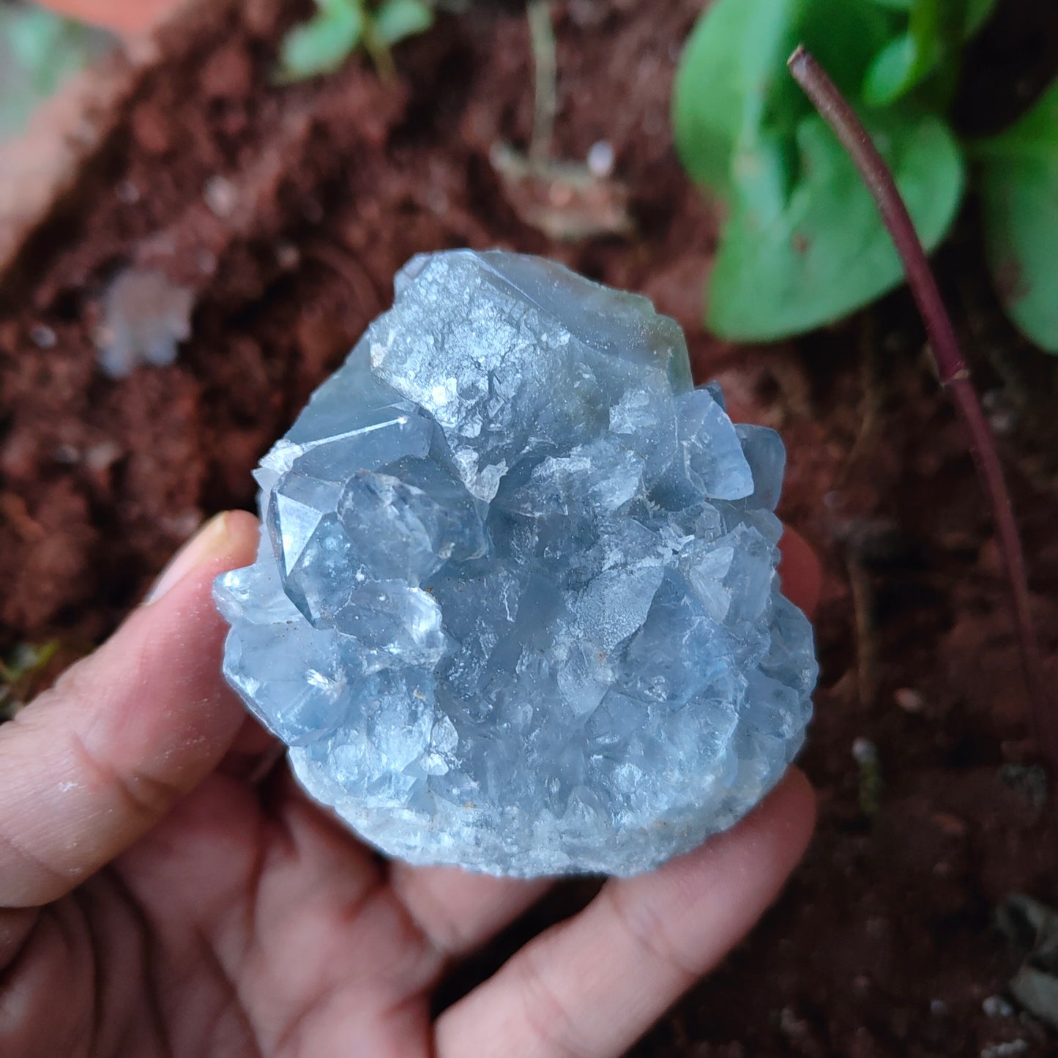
Planning a pinch grasp: is the raw celestite specimen narrower than the 2.6 centimeters finger gap?
Answer: No
depth of the raw celestite specimen
Answer: 17.5 centimeters
